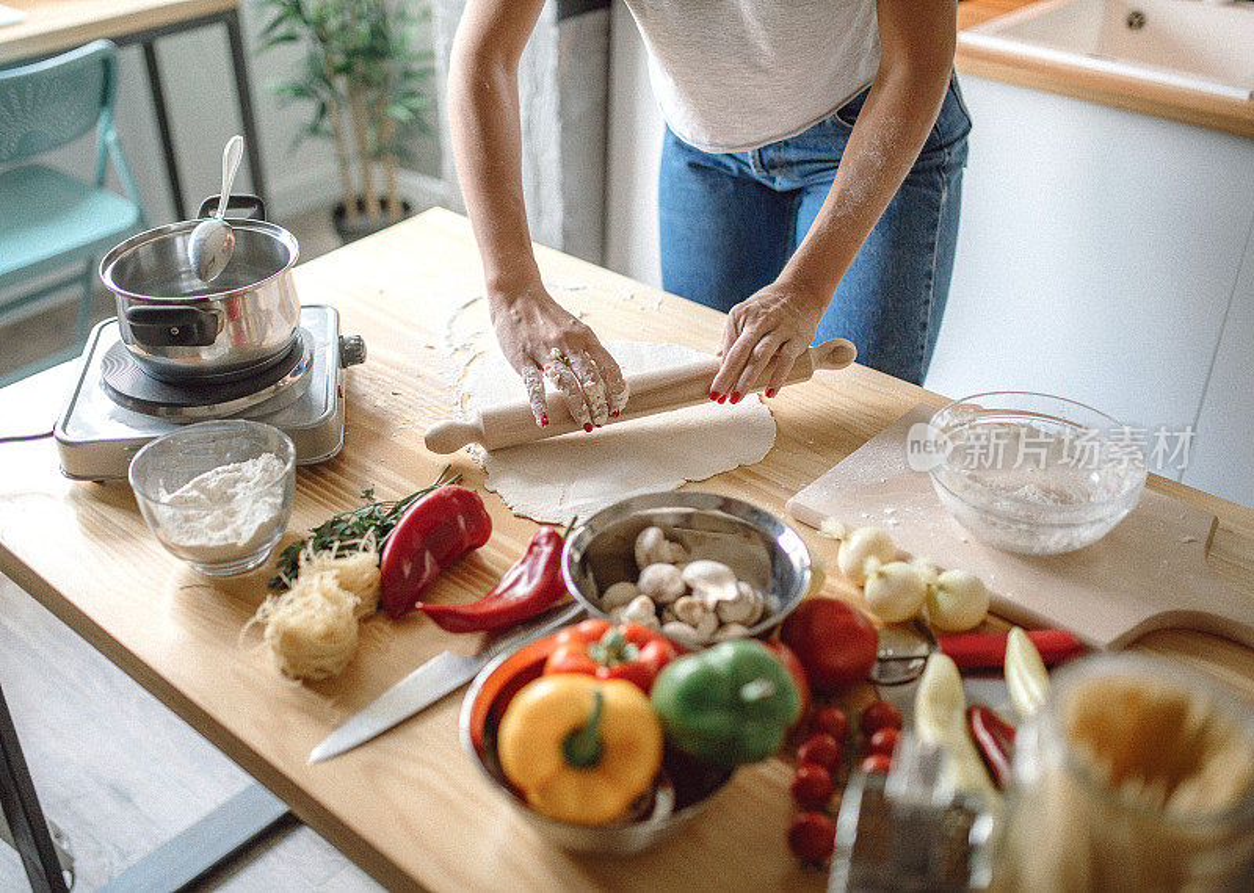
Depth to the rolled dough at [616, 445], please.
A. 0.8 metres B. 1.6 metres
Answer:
B
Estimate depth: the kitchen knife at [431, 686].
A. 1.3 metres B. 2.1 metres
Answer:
A
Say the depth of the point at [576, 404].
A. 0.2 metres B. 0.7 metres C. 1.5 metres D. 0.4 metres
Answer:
C
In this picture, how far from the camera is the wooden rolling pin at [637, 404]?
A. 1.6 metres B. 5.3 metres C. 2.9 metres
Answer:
A
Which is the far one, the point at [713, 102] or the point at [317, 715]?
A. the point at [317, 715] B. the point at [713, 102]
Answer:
B
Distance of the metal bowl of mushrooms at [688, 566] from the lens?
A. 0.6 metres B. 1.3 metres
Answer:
B
